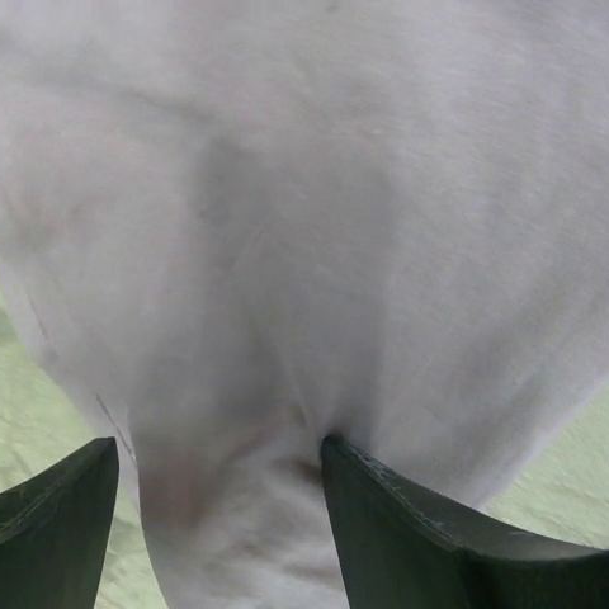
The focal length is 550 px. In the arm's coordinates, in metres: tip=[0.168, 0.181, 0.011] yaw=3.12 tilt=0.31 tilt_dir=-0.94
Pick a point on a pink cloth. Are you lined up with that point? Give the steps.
Pink cloth: pixel (354, 215)
Spot straight below the gripper: (222, 437)
Offset right in the picture ≈ 0.028 m
Offset up in the picture ≈ 0.063 m
Picture right, in the arm's axes = (cos(yaw), sin(yaw)) = (cos(3.12), sin(3.12)) = (-1.000, 0.022)
Picture up, in the arm's axes = (-sin(yaw), cos(yaw)) = (-0.022, -1.000)
Move = offset right × picture right + offset up × picture up = 0.028 × (-1.000, 0.022) + 0.063 × (-0.022, -1.000) = (-0.029, -0.062) m
Goal = tip + move = (0.168, 0.181) + (-0.029, -0.062) = (0.139, 0.119) m
Length of the move = √((-0.029)² + (-0.062)²) = 0.068 m
Lined up (within 0.02 m)? 0.068 ≥ 0.02, so no
